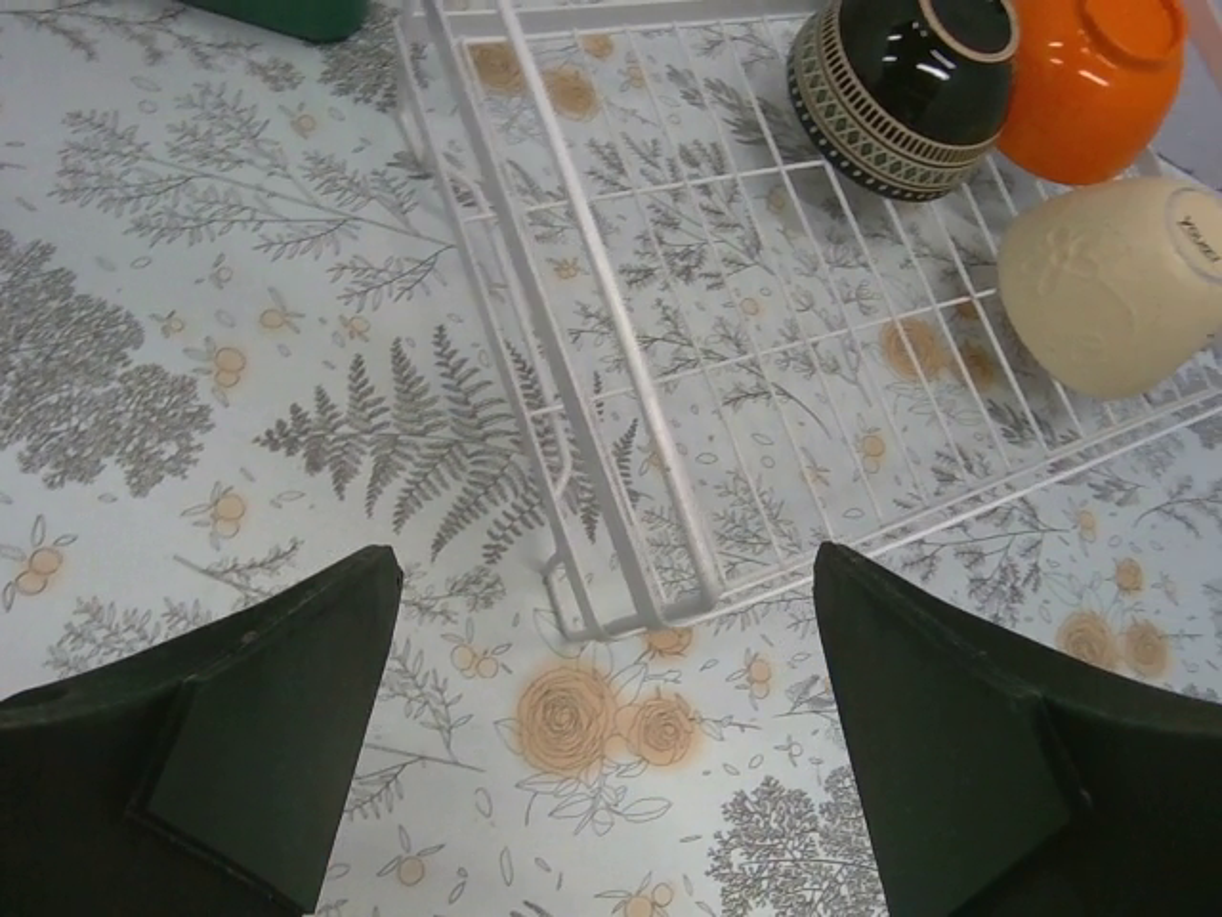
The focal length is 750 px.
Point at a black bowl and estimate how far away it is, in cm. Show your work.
Position in the image: (898, 81)
Endpoints: (793, 100), (1007, 100)
Apparent size = 1007 − 793 = 214 px
Physical size ≈ 9.4 cm
Distance = focal length × physical size / apparent size = 750 × 9.4 / 214 = 32.9 cm
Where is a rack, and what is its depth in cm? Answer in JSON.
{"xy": [760, 362], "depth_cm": 36.7}
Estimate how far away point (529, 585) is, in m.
0.308
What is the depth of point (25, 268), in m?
0.281
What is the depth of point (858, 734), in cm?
12.2
